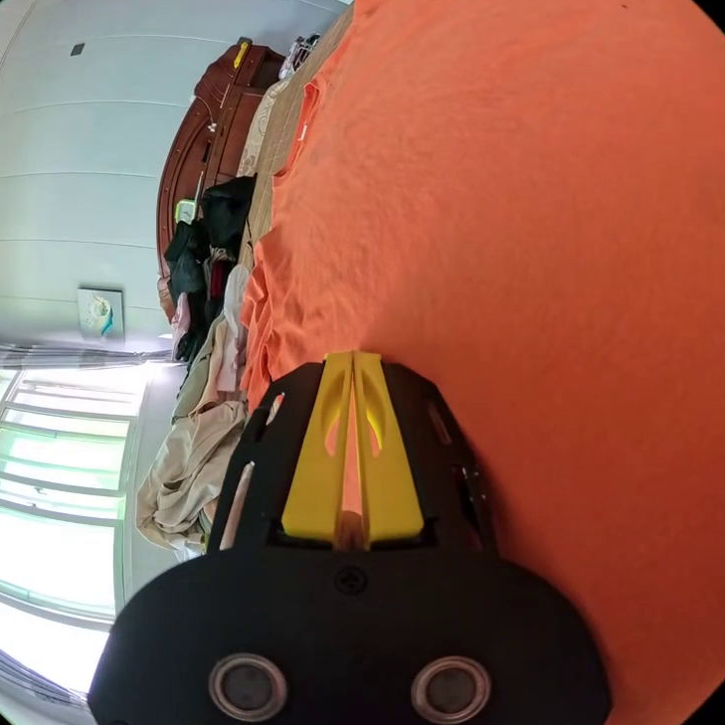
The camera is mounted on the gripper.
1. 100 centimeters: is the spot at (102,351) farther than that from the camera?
Yes
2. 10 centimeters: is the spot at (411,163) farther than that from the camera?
Yes
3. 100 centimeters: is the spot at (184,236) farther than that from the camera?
Yes
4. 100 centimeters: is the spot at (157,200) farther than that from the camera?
Yes
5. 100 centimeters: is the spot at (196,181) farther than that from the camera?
Yes
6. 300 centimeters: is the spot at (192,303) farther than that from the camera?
No
